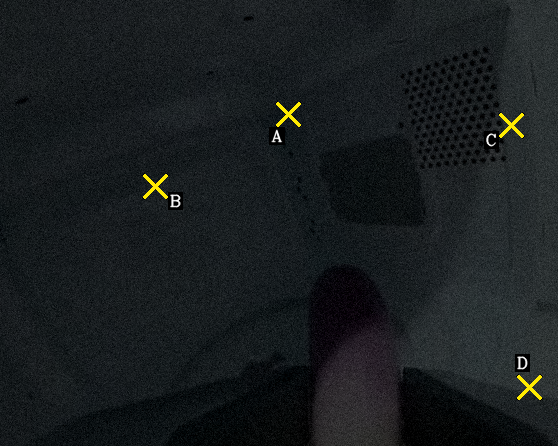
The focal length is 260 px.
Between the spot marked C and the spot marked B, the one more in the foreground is the spot marked C.
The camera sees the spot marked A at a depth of 26.7 cm.
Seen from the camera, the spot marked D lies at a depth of 9.5 cm.
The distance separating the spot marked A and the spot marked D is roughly 32.1 cm.
